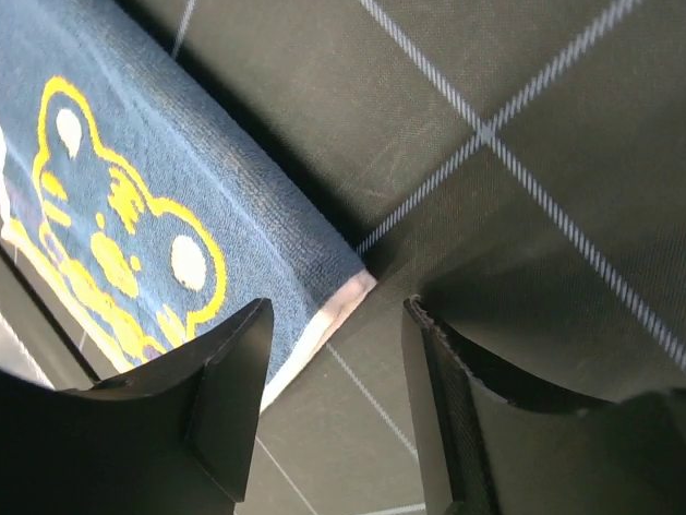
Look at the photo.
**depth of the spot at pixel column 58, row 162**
232 millimeters, roughly.

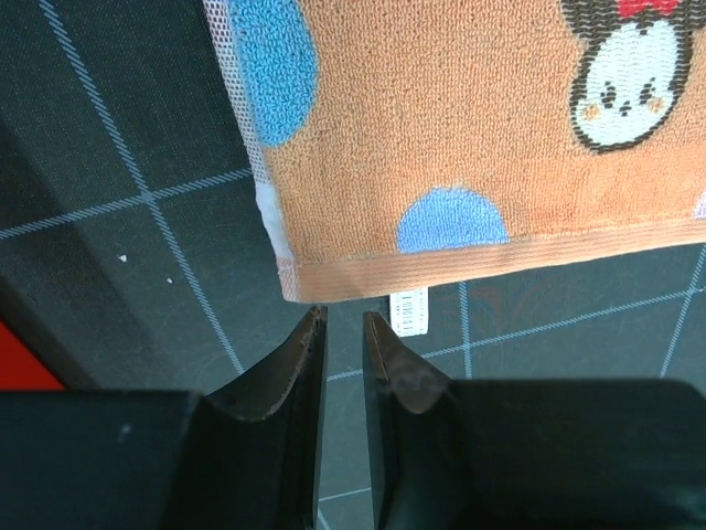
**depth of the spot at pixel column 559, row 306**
198 millimeters, roughly.

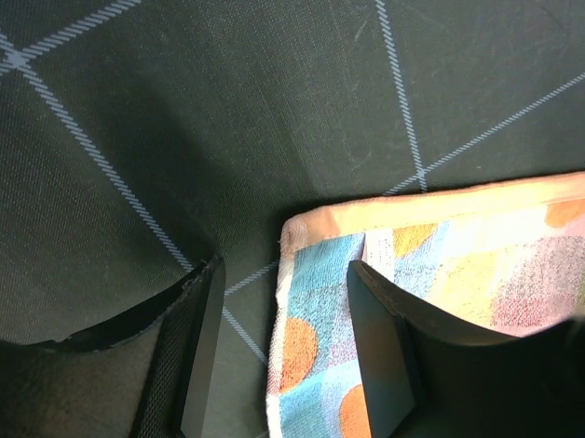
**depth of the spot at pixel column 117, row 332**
74 millimeters, roughly.

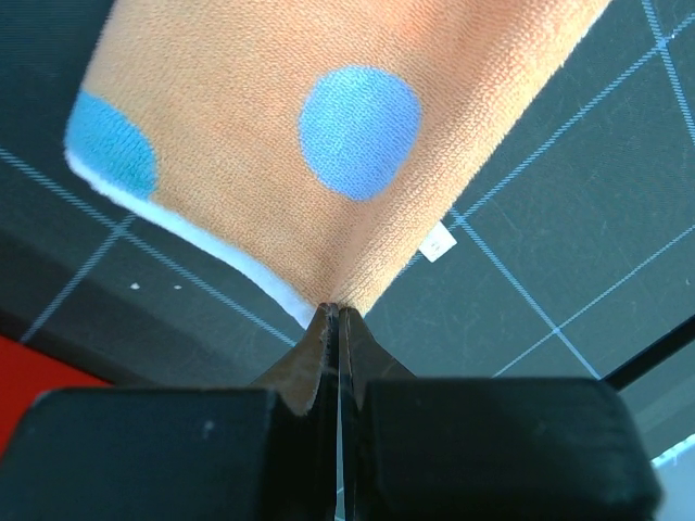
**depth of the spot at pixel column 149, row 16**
121 millimeters, roughly.

